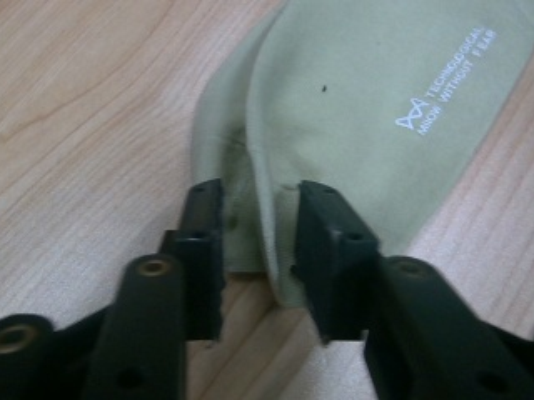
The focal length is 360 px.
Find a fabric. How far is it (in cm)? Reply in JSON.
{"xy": [352, 97], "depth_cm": 11.0}
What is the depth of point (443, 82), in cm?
12.7
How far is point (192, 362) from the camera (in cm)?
10.8
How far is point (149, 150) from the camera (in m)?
0.13
